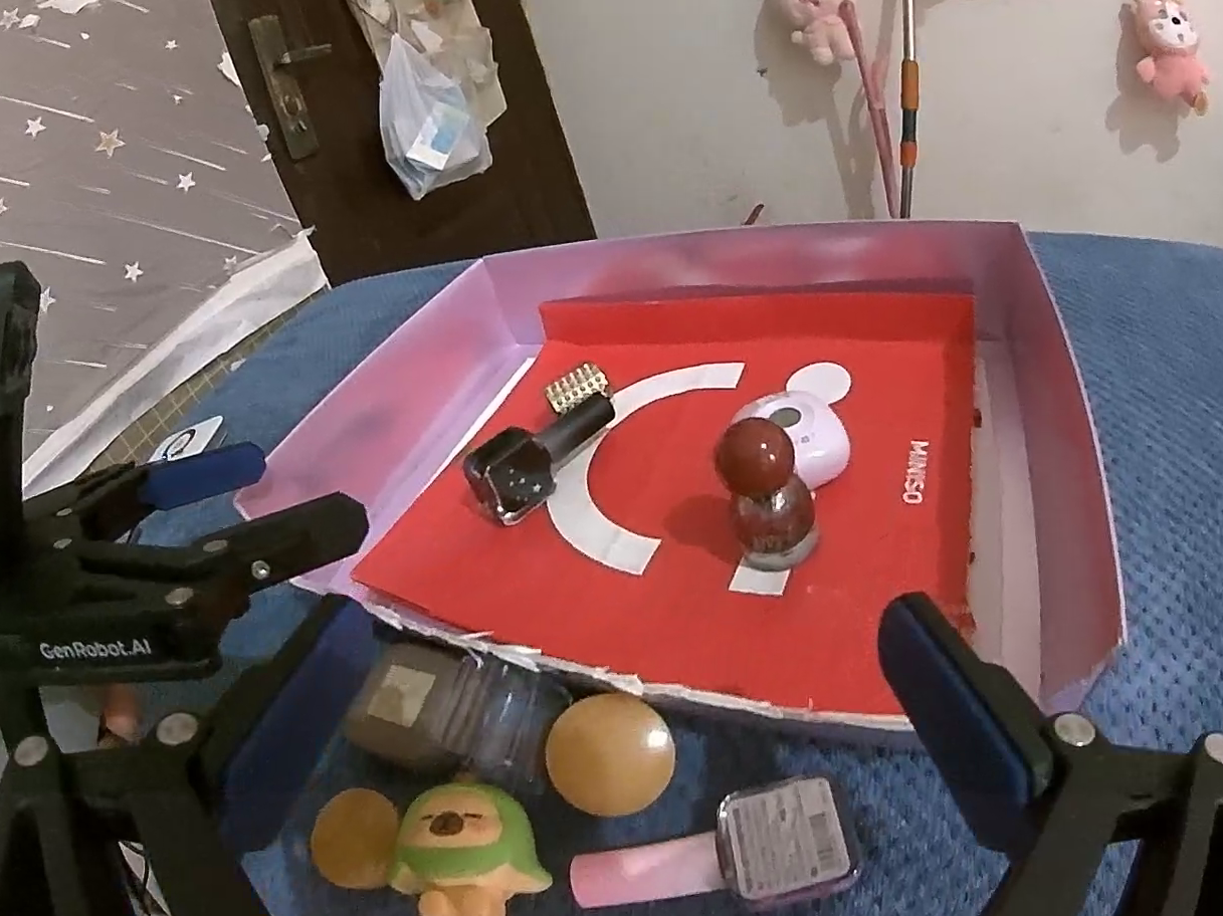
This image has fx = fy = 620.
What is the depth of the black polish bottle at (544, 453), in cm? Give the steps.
Actual span ≈ 7.8 cm
Edge pixels: (477, 497), (614, 409)
Span in the image = √((614 - 477)² + (497 - 409)²) = 163 px
Depth = focal length · actual span / span in the image = 620 · 7.8 / 163 = 29.7 cm
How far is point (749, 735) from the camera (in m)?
0.171
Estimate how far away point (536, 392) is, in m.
0.362
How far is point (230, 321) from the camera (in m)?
0.711
